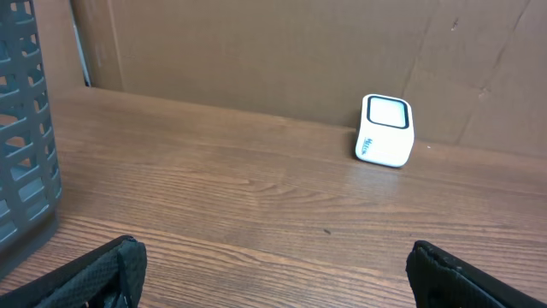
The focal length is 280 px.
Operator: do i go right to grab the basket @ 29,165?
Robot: No.
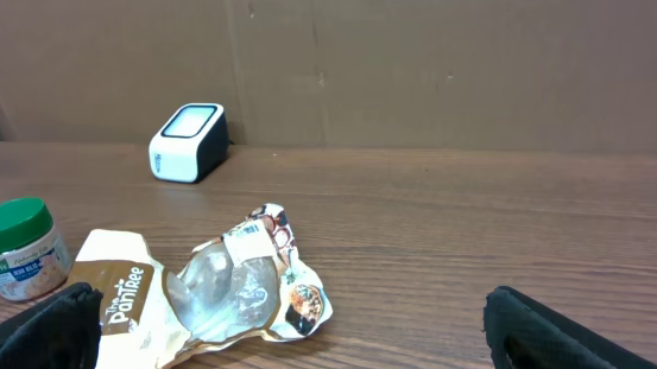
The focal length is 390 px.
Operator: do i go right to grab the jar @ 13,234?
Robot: No.
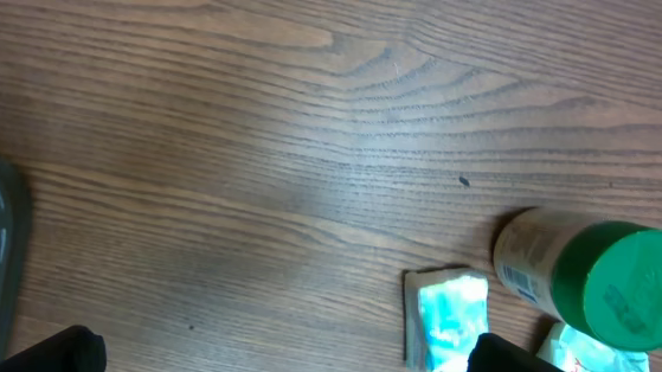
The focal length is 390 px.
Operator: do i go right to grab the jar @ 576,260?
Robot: Yes.
